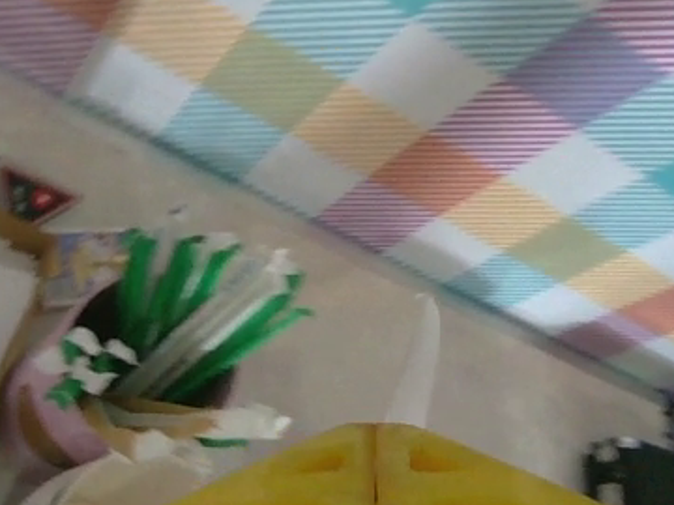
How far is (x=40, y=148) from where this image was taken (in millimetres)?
596

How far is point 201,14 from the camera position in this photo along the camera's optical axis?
0.542m

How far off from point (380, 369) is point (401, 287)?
0.097 metres

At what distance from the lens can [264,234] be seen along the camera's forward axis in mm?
697

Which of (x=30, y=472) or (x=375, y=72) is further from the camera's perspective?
(x=375, y=72)

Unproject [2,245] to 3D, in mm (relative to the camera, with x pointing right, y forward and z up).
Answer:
(-236, 530, 5)

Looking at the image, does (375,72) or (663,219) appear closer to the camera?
(375,72)

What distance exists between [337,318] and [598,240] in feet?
0.879

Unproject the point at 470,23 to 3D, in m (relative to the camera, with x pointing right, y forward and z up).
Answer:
(0.096, 0.514, 0.165)

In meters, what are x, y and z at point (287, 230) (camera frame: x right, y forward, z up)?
(-0.047, 0.715, 0.022)

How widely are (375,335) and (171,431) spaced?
37.8 centimetres

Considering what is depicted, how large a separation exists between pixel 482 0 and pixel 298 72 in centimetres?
16.0

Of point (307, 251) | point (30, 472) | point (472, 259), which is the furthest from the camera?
point (472, 259)

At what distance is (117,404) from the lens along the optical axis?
17.48 inches

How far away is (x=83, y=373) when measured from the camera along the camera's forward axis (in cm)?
34.5

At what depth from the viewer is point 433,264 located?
2.610ft

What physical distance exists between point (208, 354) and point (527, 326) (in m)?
0.526

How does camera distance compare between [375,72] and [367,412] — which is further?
[367,412]

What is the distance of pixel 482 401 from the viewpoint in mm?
776

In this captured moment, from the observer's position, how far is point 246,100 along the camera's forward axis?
61.7cm

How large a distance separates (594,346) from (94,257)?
0.619 metres

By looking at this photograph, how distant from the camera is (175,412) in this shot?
1.285 ft

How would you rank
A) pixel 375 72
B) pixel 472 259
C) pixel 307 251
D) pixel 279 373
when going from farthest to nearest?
pixel 472 259 → pixel 307 251 → pixel 279 373 → pixel 375 72
